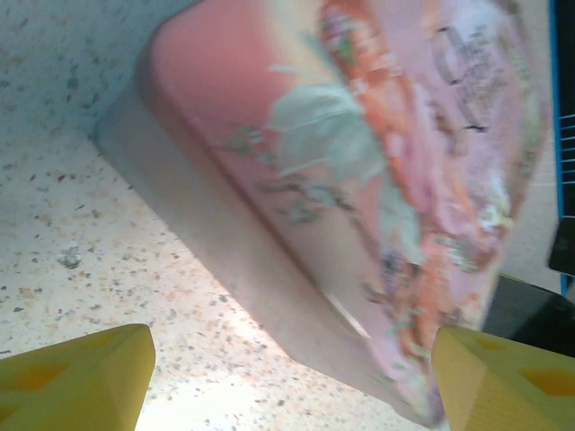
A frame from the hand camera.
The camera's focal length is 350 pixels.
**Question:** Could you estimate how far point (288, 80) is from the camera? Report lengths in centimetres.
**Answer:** Around 10.2 centimetres.

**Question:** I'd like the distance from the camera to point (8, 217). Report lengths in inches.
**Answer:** Around 5.0 inches.

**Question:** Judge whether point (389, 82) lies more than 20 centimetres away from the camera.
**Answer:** Nope.

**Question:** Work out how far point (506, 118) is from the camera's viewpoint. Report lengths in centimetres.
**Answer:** Around 20.3 centimetres.

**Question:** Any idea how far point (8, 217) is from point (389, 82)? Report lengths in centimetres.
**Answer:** Around 15.0 centimetres.

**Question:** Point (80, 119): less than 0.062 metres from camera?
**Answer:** Nope.

